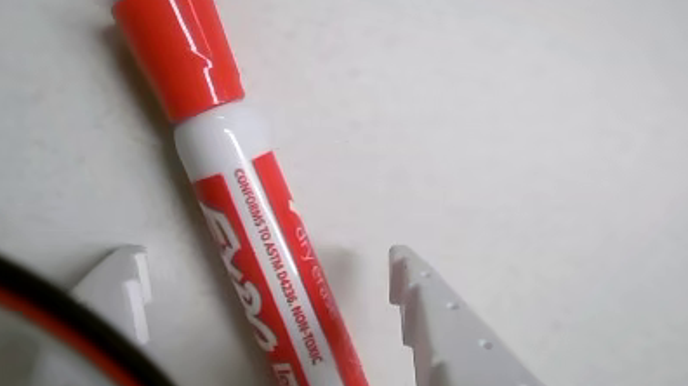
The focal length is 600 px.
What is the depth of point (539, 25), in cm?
16.2
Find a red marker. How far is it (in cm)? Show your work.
Position in the image: (256, 249)
Edges: (224, 266), (305, 231)
Size in pixels = sqrt((305 - 224)**2 + (266 - 231)**2) = 88 px
Real size ~ 1.9 cm
Distance = focal length * real size / size in pixels = 600 * 1.9 / 88 = 13.0 cm
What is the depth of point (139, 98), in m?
0.135
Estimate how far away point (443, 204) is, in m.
0.156
